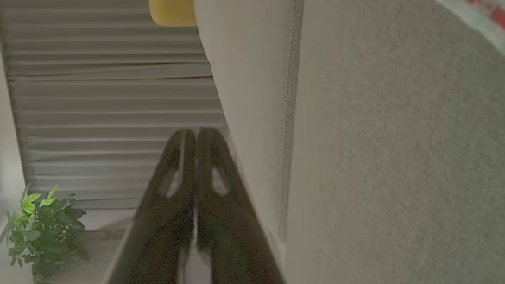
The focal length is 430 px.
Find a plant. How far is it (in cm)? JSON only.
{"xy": [47, 228], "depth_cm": 344.9}
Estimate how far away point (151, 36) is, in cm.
378.8
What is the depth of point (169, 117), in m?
4.08
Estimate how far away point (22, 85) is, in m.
3.92
